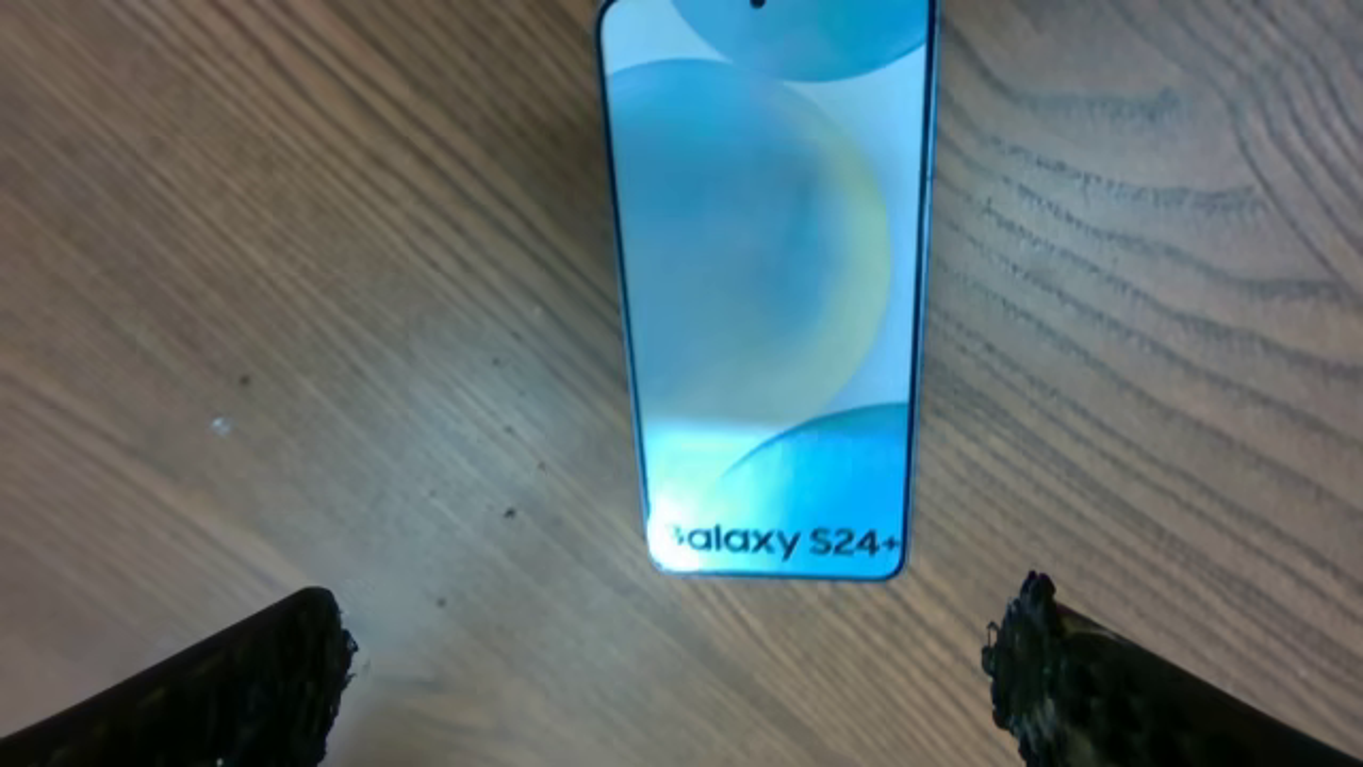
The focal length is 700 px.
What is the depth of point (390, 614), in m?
0.246
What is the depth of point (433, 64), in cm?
17.2
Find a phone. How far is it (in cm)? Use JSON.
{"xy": [769, 92], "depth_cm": 15.5}
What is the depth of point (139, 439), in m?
0.233
